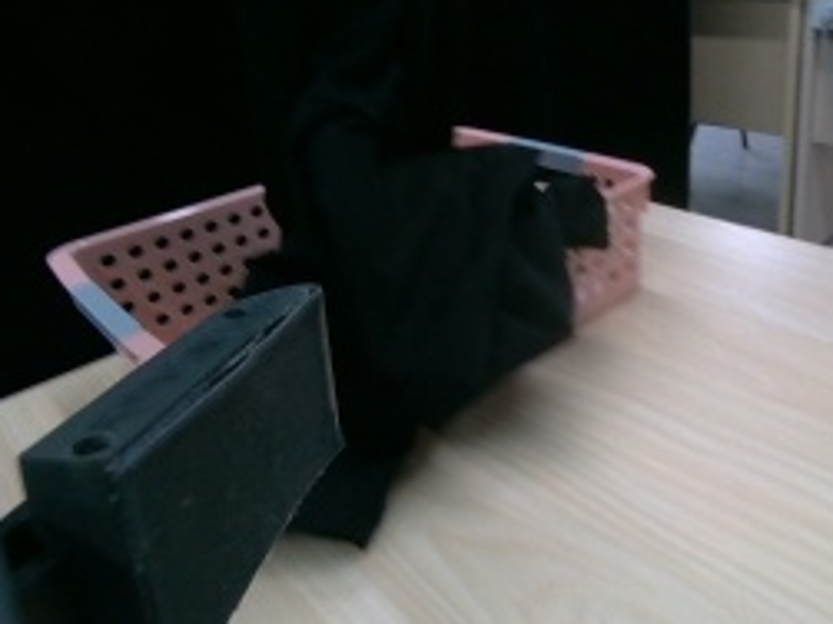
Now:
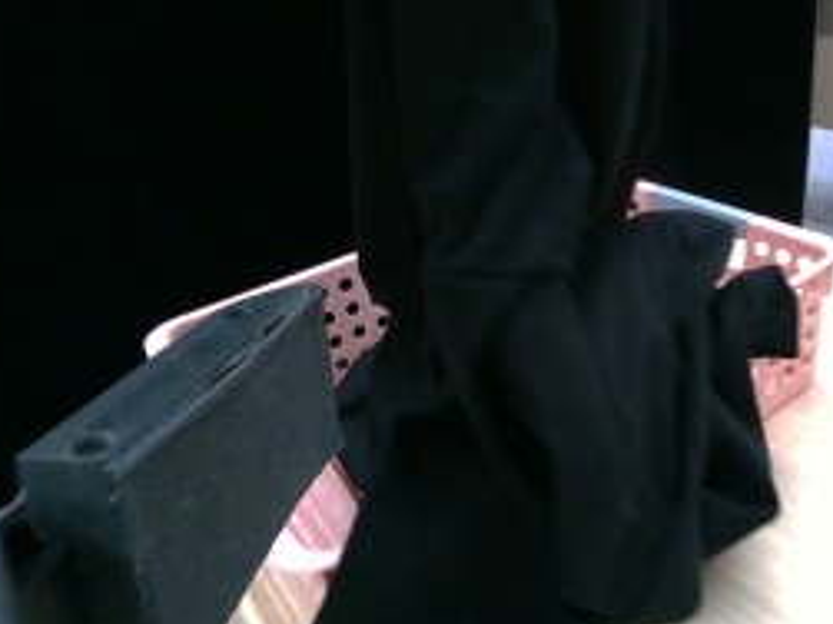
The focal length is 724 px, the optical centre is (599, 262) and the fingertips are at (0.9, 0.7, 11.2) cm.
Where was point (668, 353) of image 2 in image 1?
[465, 209]
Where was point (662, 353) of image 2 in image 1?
[457, 207]
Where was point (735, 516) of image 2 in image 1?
[525, 334]
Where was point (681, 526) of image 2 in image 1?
[472, 325]
